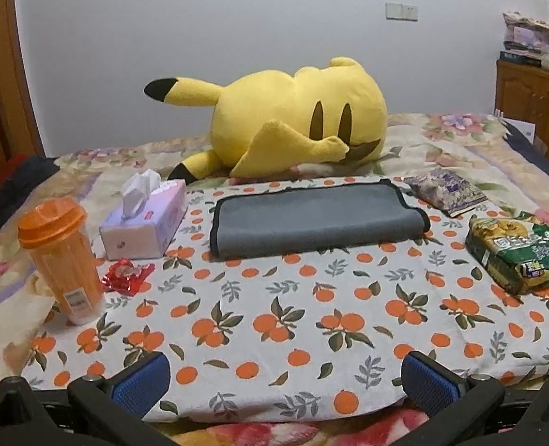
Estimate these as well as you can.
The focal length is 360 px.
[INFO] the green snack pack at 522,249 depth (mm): 377
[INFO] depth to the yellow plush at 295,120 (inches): 28.8
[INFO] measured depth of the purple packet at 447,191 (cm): 56.2
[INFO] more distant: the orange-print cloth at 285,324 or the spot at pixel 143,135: spot at pixel 143,135
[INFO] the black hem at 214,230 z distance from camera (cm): 50.1
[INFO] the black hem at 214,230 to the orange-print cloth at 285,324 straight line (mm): 193
